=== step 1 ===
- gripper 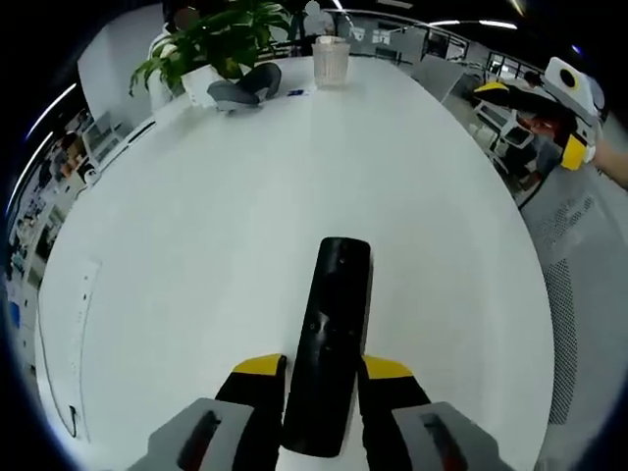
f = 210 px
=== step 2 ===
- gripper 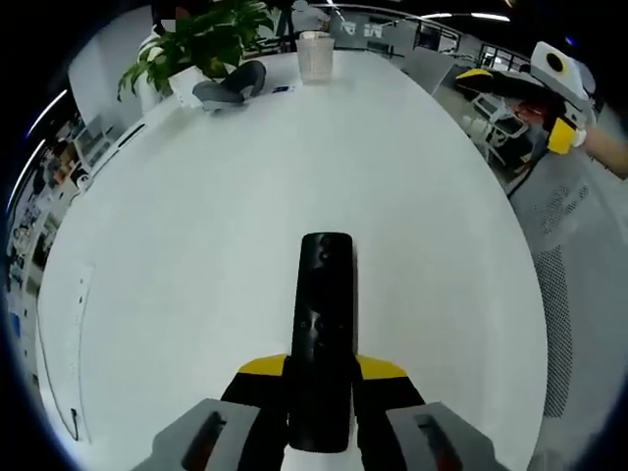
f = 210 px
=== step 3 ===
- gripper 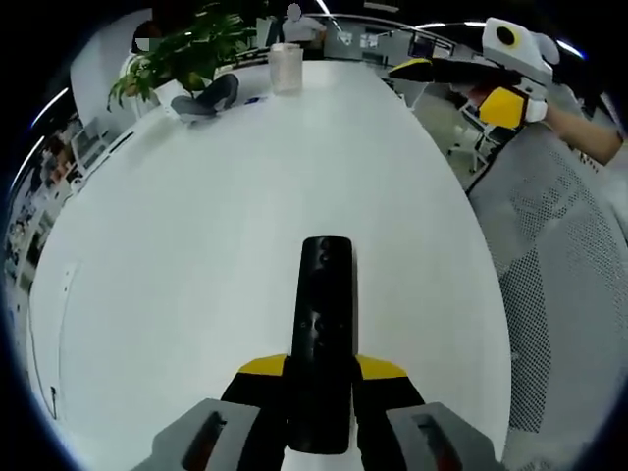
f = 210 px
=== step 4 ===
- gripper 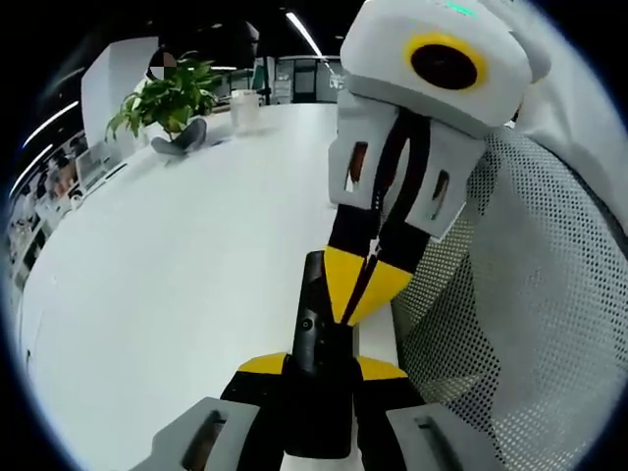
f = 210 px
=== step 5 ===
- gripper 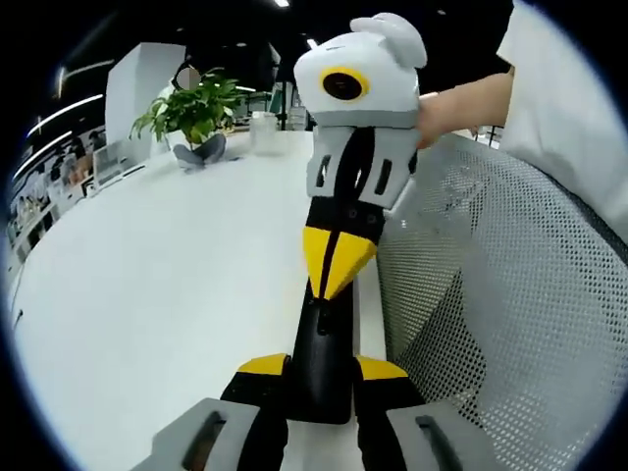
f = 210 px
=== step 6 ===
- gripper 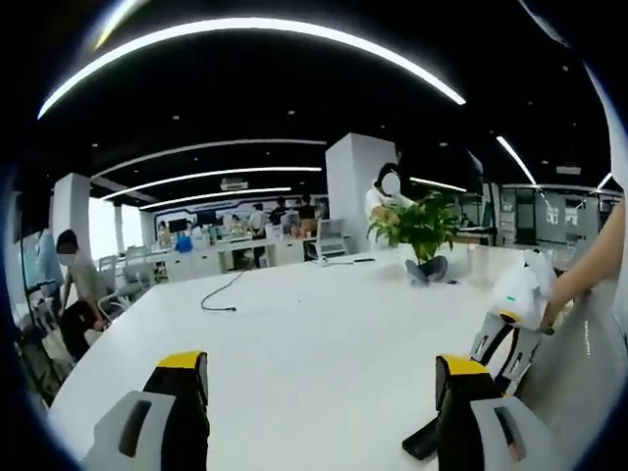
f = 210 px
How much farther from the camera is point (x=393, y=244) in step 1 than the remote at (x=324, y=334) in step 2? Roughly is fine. 6 centimetres
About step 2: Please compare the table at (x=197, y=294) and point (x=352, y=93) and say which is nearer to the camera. the table at (x=197, y=294)
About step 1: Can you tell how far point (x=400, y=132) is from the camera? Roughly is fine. 26 centimetres
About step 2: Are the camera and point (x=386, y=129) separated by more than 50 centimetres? no
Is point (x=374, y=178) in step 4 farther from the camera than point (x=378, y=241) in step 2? no
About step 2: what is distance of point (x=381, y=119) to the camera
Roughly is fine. 27 centimetres
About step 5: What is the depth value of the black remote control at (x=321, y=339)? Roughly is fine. 12 centimetres
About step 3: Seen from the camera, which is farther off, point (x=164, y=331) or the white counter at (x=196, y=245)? the white counter at (x=196, y=245)
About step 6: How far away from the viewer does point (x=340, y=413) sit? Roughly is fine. 21 centimetres
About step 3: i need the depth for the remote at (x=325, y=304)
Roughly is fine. 12 centimetres
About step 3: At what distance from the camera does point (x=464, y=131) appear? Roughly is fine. 226 centimetres
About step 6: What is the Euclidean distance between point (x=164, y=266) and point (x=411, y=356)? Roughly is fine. 296 centimetres
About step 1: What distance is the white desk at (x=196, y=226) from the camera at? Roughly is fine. 18 centimetres
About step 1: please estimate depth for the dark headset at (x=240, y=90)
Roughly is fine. 26 centimetres
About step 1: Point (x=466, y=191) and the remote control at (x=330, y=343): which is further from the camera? point (x=466, y=191)
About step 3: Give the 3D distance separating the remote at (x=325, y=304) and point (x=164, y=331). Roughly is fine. 14 centimetres
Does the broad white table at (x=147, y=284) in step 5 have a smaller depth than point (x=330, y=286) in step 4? no
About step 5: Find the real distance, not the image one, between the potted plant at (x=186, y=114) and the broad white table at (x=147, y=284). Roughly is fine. 55 centimetres
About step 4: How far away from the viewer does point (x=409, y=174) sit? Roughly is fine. 10 centimetres
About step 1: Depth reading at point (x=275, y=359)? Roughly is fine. 10 centimetres
